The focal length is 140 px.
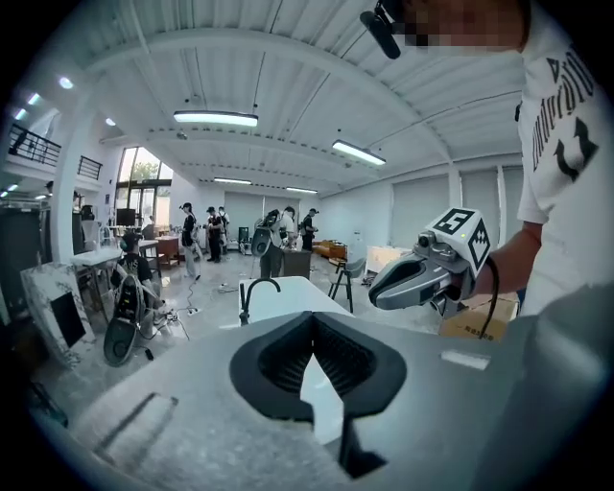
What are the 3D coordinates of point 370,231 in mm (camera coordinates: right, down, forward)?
(1918, -367, 4342)

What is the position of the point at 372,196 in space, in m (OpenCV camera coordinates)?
(1.967, -1.476, 4.200)

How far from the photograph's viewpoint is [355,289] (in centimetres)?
284.6

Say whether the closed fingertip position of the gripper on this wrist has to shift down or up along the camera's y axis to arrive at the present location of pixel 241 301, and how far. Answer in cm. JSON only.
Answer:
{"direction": "down", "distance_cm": 40.3}

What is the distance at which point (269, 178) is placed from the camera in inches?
173.85

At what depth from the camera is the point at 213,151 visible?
2760 mm

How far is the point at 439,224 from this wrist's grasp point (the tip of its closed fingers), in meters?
0.219

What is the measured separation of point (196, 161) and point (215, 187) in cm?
139.4

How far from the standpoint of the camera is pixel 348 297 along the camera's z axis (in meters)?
2.219

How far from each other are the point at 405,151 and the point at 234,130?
3438 mm

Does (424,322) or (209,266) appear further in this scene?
(209,266)

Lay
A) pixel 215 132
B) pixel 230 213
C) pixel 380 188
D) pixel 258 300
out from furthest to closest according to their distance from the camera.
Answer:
pixel 230 213
pixel 380 188
pixel 215 132
pixel 258 300

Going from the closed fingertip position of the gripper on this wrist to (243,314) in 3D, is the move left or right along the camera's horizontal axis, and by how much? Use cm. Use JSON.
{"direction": "left", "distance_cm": 40.2}

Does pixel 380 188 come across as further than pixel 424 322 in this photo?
Yes

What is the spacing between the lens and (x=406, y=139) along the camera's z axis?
79.70 inches

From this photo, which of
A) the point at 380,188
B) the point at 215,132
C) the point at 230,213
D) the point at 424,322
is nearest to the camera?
the point at 424,322

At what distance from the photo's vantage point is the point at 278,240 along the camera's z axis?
2208mm

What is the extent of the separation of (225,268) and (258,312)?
10.217 feet

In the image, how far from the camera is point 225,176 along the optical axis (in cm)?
404.6

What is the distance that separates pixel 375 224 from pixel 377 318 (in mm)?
3054

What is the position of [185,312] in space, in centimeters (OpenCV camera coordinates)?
(-164.9, 91.9, 146.9)

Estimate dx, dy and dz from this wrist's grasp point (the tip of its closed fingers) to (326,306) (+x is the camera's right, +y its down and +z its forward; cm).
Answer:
(13.1, 46.4, 101.4)

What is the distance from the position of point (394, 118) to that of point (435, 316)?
310.0cm

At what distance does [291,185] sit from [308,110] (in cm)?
299.4

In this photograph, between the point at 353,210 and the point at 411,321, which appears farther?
the point at 353,210

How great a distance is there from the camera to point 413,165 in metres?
2.766

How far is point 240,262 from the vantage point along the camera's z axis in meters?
4.231
